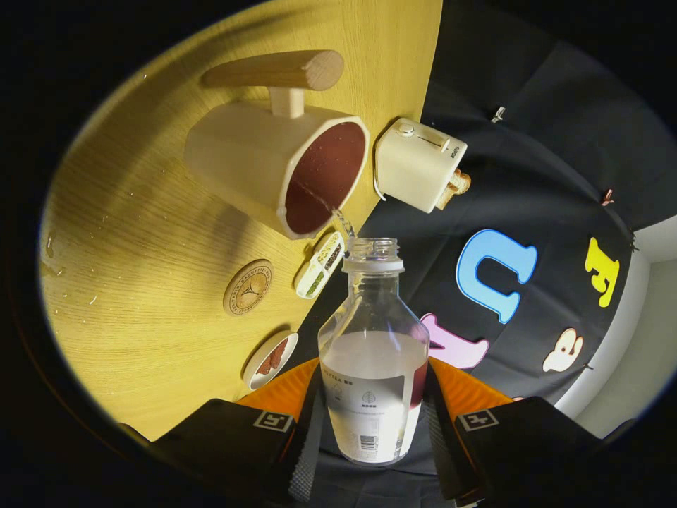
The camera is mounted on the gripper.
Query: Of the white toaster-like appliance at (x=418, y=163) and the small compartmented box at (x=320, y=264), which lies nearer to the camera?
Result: The white toaster-like appliance
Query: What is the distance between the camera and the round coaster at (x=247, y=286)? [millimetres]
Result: About 275 millimetres
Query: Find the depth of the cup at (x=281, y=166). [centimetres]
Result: About 8.2 centimetres
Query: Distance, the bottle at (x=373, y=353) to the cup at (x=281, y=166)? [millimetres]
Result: About 97 millimetres
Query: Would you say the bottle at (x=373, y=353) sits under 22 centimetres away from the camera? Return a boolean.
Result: True
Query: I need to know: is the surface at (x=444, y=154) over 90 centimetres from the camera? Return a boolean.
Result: False
